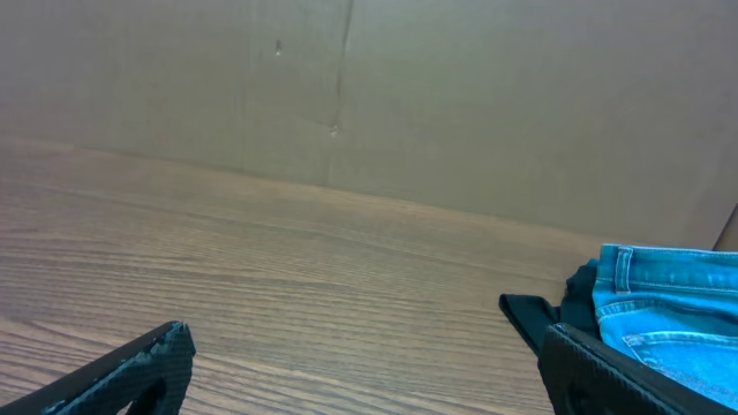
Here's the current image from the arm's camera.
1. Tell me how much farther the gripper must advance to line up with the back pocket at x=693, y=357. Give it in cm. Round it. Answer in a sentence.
In the gripper's forward direction, the gap from the tips to the back pocket at x=693, y=357 measures 18cm.
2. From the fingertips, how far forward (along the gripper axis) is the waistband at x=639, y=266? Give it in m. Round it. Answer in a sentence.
The axial distance from the jaws to the waistband at x=639, y=266 is 0.25m.
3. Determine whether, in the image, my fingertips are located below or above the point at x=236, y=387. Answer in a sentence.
The fingertips appear above the point at x=236, y=387 in the image.
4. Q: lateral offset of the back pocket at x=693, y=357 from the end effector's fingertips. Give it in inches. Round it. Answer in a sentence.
The horizontal offset in the image from the tool tip to the back pocket at x=693, y=357 is 12in right.
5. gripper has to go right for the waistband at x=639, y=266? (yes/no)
yes
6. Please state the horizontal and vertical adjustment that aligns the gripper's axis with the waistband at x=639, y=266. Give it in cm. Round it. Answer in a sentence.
Aligning the claw with the waistband at x=639, y=266 in the gripper frame takes 28cm right and 14cm down.
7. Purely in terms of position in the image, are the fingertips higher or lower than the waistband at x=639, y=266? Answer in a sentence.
In the image, the fingertips appear lower than the waistband at x=639, y=266.
